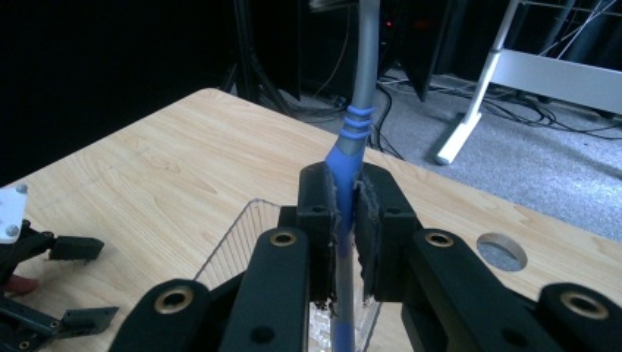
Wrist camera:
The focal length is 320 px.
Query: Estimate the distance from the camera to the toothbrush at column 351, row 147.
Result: ~95 millimetres
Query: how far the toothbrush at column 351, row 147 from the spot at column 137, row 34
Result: ~1204 millimetres
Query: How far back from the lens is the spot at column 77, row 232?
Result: ~359 millimetres
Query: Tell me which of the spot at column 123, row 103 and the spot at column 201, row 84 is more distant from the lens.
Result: The spot at column 201, row 84
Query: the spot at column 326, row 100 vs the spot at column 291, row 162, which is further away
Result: The spot at column 326, row 100
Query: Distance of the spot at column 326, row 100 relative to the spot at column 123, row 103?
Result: ~1004 millimetres
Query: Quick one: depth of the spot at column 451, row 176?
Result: ~1298 millimetres
